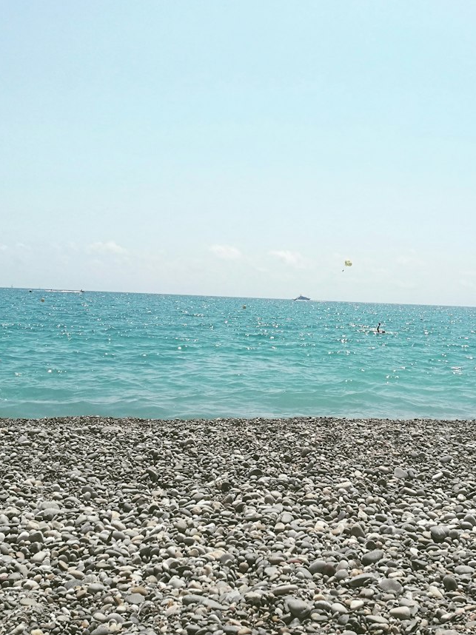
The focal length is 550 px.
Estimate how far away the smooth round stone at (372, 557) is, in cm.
605.9
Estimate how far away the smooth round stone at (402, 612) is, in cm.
505.1
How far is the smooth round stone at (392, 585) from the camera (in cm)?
549.6
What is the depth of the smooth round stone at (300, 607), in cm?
508.2
